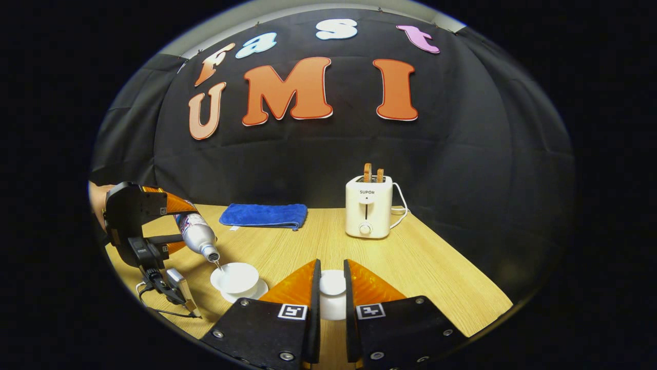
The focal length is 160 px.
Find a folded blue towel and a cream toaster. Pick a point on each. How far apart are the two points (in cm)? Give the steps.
Folded blue towel: pixel (263, 216), depth ≈ 57.0 cm
Cream toaster: pixel (368, 206), depth ≈ 39.4 cm
Offset in the image plane ≈ 35.1 cm
Depth offset = 57.0 - 39.4 = 17.6 cm
Distance = sqrt(offset in the image plane^2 + depth offset^2) = sqrt(35.1^2 + 17.6^2) = 39.3 cm
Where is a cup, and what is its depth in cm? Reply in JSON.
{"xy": [236, 277], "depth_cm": 18.2}
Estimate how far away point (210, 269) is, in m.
0.254
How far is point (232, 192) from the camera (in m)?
0.690
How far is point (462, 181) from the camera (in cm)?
46.2
